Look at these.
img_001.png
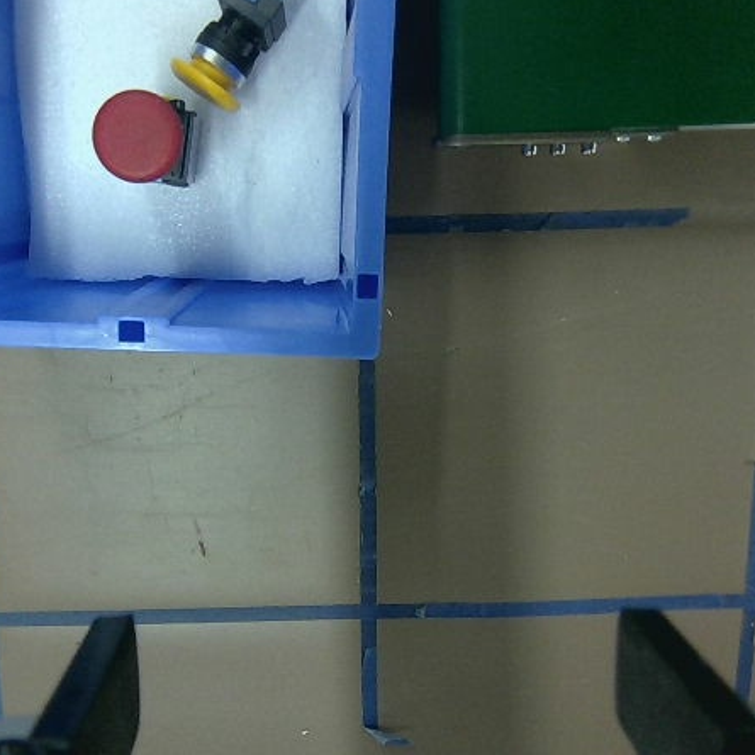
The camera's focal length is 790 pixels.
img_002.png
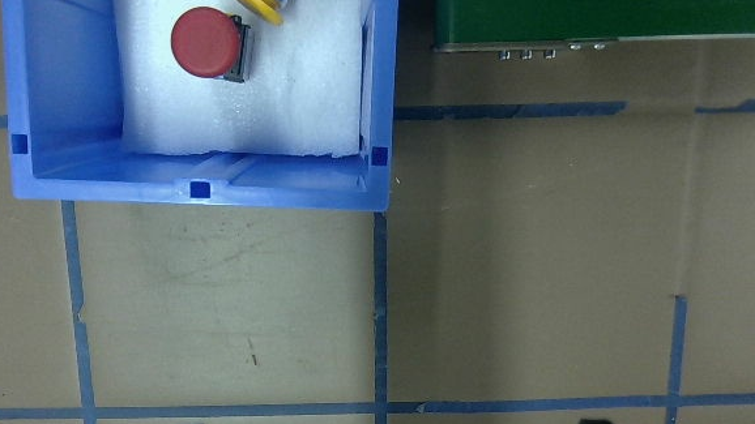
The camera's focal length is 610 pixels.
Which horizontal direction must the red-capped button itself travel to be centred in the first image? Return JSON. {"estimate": "right"}
